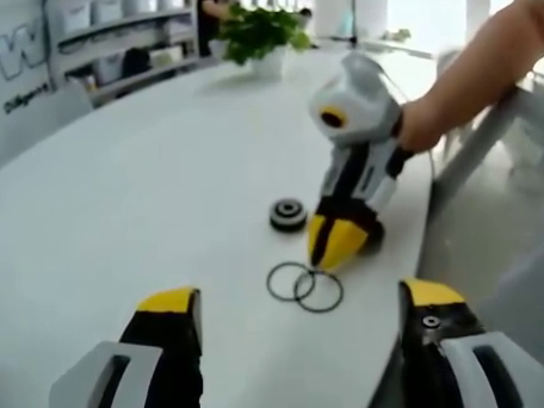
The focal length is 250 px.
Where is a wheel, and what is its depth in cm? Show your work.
Position in the image: (289, 214)
Edges: (288, 198), (288, 232)
Size in pixels = 232 - 198 = 34 px
Physical size ≈ 3.9 cm
Distance = focal length × physical size / size in pixels = 250 × 3.9 / 34 = 28.7 cm
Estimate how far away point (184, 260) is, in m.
0.24
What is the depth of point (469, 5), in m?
3.20
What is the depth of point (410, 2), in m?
3.75
